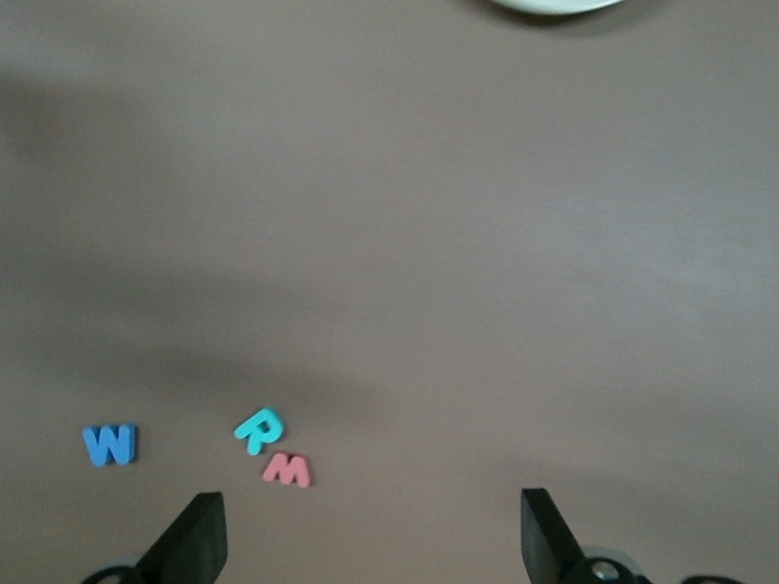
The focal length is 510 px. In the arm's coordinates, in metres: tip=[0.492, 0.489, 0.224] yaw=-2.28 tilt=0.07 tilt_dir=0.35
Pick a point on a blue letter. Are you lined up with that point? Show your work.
Blue letter: pixel (108, 445)
Where the gripper would land: (408, 368)
Gap right in the picture: about -0.236 m
Gap up in the picture: about -0.059 m
Picture right, in the arm's axes = (cos(yaw), sin(yaw)) = (cos(-2.28), sin(-2.28)) = (-0.651, -0.759)
Picture up, in the arm's axes = (-sin(yaw), cos(yaw)) = (0.759, -0.651)
Move = gap right * picture right + gap up * picture up = -0.236 * (-0.651, -0.759) + (-0.059) * (0.759, -0.651) = (0.109, 0.218) m
Target = tip + move = (0.492, 0.489) + (0.109, 0.218) = (0.601, 0.707) m
Distance to move = sqrt(0.109^2 + 0.218^2) = 0.244 m
Lined up (within 0.02 m)? 0.244 >= 0.02, so no
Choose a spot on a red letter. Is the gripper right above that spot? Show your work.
Red letter: pixel (288, 467)
Where the gripper would land: (408, 368)
Gap right in the picture: about -0.094 m
Gap up in the picture: about -0.077 m
Picture right, in the arm's axes = (cos(yaw), sin(yaw)) = (cos(-2.28), sin(-2.28)) = (-0.651, -0.759)
Picture up, in the arm's axes = (-sin(yaw), cos(yaw)) = (0.759, -0.651)
Move = gap right * picture right + gap up * picture up = -0.094 * (-0.651, -0.759) + (-0.077) * (0.759, -0.651) = (0.003, 0.121) m
Target = tip + move = (0.492, 0.489) + (0.003, 0.121) = (0.495, 0.610) m
Distance to move = sqrt(0.003^2 + 0.121^2) = 0.121 m
Lined up (within 0.02 m)? 0.121 >= 0.02, so no
